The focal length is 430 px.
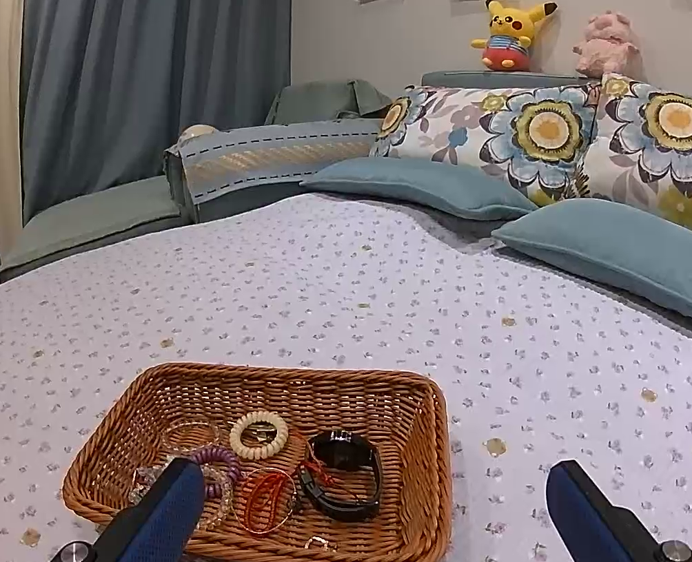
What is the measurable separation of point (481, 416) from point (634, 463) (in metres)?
0.17

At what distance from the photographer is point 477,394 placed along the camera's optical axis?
1.392 feet

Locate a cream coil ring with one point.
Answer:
(258, 434)

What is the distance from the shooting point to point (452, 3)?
4.341 ft

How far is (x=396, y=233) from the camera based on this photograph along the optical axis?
0.87m

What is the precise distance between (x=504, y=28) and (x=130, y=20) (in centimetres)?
187.8

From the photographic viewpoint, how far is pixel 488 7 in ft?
3.83

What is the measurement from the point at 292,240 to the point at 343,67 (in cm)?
145.3

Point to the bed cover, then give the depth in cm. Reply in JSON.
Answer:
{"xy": [519, 367], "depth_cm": 47.4}

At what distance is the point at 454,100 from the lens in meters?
1.12

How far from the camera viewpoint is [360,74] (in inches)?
73.04

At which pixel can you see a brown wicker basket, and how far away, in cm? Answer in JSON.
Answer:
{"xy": [278, 384], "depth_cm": 37.4}

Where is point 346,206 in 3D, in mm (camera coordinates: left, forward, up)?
(1, 1054, 186)

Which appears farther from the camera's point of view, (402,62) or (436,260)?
(402,62)

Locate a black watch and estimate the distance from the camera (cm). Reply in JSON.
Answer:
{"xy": [347, 477], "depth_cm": 31.4}

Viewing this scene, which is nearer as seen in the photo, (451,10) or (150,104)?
(451,10)

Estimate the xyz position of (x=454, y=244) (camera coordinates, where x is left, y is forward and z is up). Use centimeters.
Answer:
(-21.1, 81.2, 7.5)

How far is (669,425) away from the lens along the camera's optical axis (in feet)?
1.13

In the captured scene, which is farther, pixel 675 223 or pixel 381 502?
pixel 675 223

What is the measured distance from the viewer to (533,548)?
24.1cm

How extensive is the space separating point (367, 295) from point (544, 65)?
1.03 m
